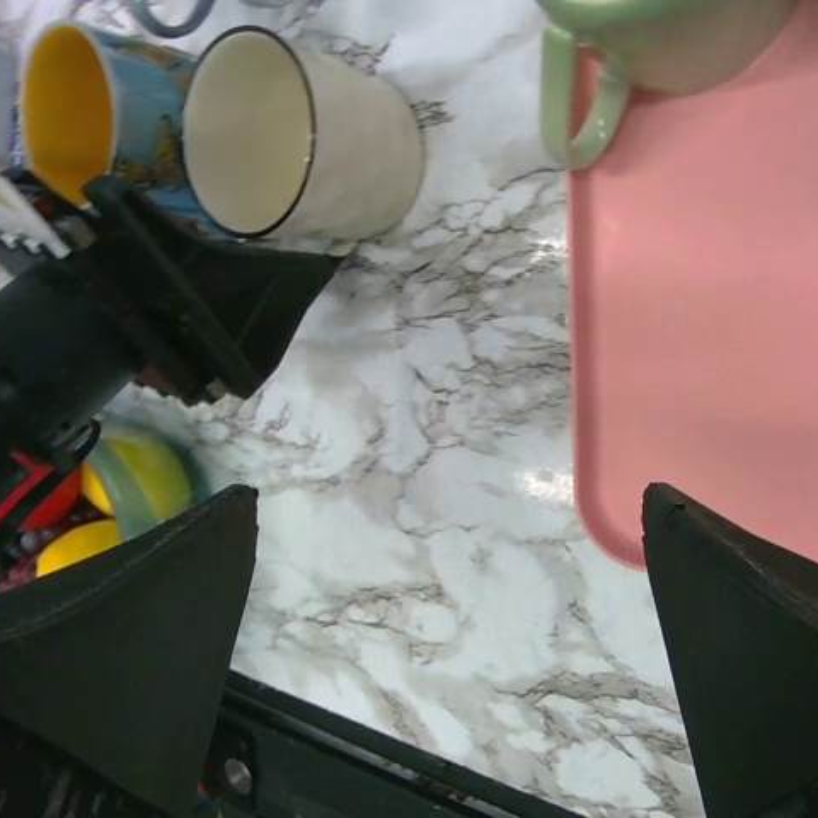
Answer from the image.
(1) how far ahead along the gripper direction is the handle located at (578, 152)
Tell me briefly.
Solution: Something like 18.0 centimeters.
(2) Along the gripper's axis, how far is the pale green mug ahead of the jaws? Answer in a sentence.
Solution: The pale green mug is 16.2 centimeters ahead.
(3) how far the pink tray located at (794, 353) from gripper fingers
Answer in a sentence.
Solution: It measures 19.0 centimeters.
(4) gripper to the pale green mug: go left or go right? Tell me briefly.
Solution: Right, that's it.
